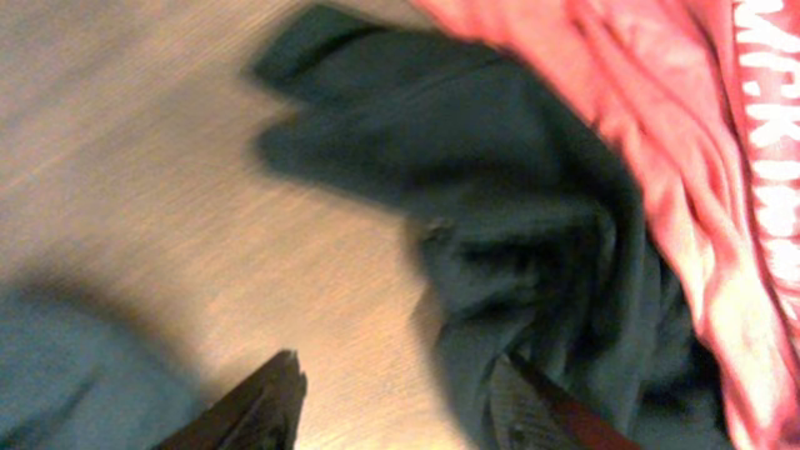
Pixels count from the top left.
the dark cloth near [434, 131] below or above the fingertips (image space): above
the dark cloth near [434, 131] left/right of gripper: right
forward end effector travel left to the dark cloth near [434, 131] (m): 0.157
